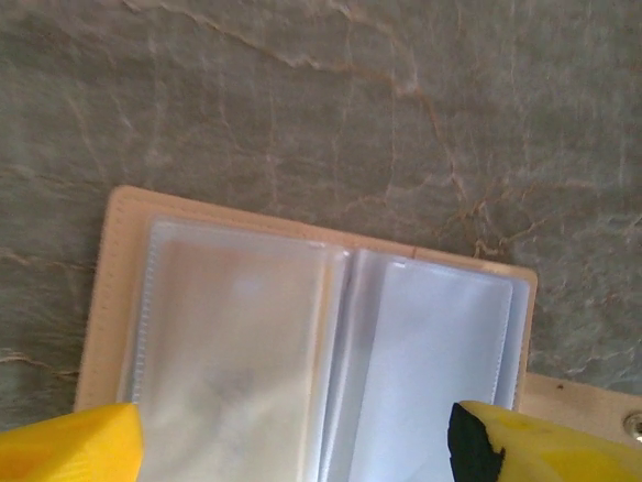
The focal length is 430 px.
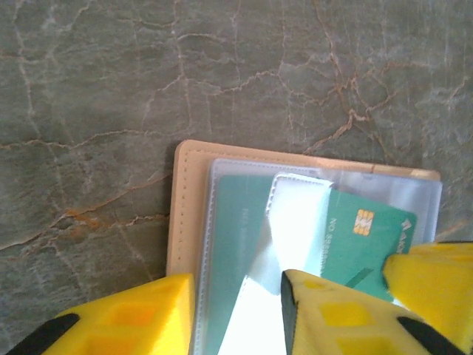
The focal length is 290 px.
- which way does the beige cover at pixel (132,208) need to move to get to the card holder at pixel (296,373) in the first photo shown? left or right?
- Right
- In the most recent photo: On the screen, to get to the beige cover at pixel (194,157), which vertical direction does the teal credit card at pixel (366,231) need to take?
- Up
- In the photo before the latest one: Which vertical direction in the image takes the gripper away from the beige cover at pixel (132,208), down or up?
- Down
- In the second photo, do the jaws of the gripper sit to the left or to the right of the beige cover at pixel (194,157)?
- Right
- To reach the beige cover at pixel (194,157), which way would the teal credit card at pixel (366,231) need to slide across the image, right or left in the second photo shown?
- Left
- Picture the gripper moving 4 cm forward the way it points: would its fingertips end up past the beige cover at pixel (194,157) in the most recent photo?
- Yes
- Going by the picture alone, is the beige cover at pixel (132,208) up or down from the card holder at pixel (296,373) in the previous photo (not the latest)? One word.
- Up
